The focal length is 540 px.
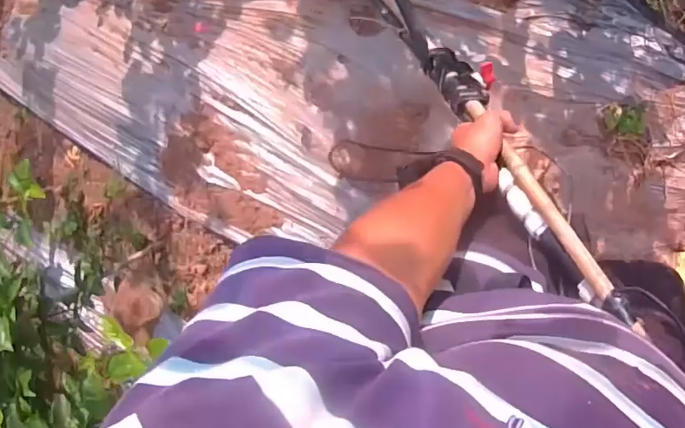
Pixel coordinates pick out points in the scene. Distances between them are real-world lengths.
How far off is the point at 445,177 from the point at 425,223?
10.5 centimetres

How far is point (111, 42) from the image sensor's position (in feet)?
4.820

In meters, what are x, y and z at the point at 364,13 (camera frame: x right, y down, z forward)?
(0.047, -0.502, 1.282)

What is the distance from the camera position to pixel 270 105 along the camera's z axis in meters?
1.364

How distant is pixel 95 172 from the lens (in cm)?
154.4

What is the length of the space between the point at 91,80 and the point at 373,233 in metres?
1.390

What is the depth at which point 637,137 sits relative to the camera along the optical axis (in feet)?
3.674

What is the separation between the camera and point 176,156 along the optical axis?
1.431m

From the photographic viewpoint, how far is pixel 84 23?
1507 mm

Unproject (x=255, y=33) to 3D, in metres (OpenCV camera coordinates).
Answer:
(-0.245, -0.478, 1.377)

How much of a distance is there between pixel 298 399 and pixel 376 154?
3.675 ft

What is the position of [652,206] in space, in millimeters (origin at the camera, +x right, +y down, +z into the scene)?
(747, -5, 1149)

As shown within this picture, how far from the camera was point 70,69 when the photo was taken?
4.934ft

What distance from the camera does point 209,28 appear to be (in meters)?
1.402

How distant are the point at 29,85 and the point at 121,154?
51.1cm

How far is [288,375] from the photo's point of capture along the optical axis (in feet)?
0.690
